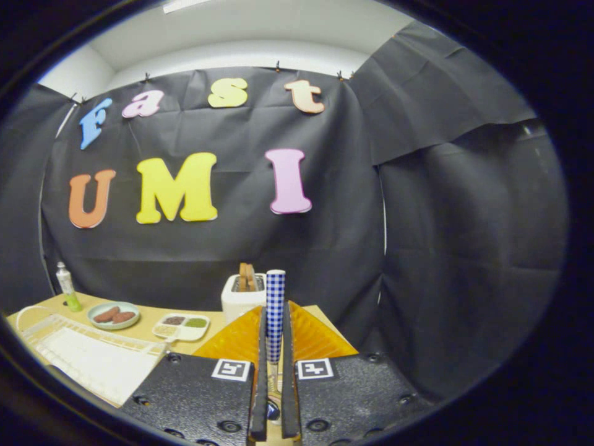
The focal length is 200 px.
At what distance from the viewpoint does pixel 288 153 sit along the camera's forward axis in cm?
77.2

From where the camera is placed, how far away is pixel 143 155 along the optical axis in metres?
0.60

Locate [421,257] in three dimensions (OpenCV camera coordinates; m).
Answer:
(0.467, 0.140, 0.623)

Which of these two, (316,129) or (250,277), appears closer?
(250,277)

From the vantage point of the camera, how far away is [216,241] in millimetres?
698

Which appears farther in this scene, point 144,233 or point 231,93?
point 231,93

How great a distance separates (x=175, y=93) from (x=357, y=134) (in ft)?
3.07

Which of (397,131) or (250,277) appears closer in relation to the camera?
(250,277)

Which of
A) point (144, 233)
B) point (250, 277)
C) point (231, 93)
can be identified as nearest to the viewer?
point (250, 277)

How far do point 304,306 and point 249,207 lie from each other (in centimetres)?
51.3

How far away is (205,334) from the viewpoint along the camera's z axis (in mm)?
418

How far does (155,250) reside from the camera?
2.052 ft

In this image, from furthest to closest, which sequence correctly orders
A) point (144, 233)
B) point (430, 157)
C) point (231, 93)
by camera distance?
point (231, 93), point (144, 233), point (430, 157)

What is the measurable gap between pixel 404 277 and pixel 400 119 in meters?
0.74

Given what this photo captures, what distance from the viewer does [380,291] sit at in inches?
32.74

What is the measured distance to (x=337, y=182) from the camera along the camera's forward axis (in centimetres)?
83.2

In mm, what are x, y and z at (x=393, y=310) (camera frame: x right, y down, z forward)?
(440, 433, 722)

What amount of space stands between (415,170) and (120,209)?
1190 millimetres

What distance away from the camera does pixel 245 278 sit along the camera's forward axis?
474mm

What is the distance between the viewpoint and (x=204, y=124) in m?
0.68

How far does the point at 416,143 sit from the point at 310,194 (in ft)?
1.63

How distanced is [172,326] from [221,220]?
1.527ft

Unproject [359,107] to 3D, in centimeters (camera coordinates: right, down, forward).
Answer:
(34.9, -69.9, 84.7)
